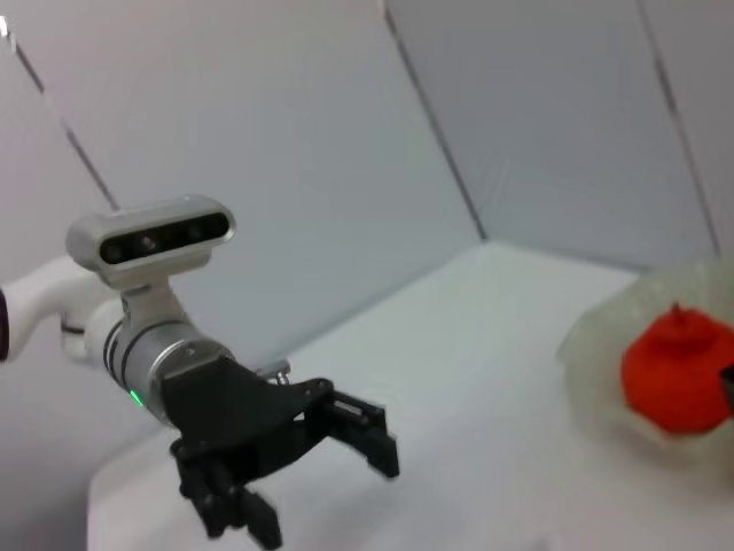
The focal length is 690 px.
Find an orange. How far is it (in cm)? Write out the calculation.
Pixel: (676, 373)
Opposite edges: (673, 434), (681, 307)
Size in the image = sqrt((681 - 673)^2 + (434 - 307)^2) = 127 px
Actual size ≈ 8.5 cm
Depth = focal length * actual size / size in the image = 690 * 8.5 / 127 = 46.2 cm
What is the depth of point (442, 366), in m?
0.69
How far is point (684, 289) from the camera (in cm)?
54.9
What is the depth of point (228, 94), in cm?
81.7
